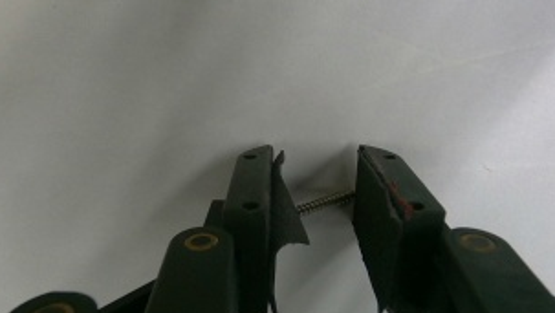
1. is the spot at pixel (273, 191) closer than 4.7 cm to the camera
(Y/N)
N
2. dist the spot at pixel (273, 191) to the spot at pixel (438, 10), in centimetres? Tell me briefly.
Around 6.4 cm.
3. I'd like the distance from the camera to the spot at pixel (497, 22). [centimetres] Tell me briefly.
10.3 cm.
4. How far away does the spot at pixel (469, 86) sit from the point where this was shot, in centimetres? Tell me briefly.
Close to 10.5 cm.
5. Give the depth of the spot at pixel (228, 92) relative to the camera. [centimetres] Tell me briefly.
Approximately 10.6 cm.
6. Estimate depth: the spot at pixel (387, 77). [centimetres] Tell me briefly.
It's 10.5 cm away.
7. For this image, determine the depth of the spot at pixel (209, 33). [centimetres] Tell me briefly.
Roughly 10.4 cm.
